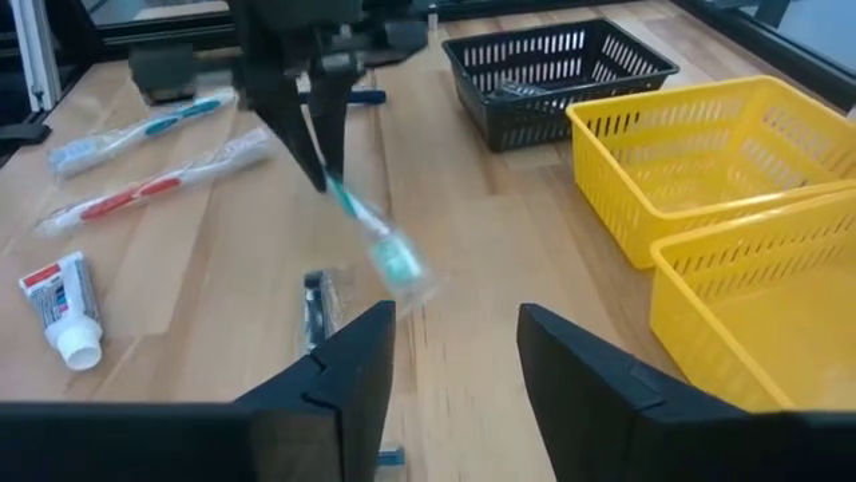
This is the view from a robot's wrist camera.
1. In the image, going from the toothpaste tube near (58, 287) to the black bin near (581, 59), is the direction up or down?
Up.
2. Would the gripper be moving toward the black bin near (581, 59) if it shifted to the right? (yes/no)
Yes.
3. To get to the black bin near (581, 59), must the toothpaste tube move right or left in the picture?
Right.
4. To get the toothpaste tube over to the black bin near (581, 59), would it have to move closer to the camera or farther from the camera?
Farther.
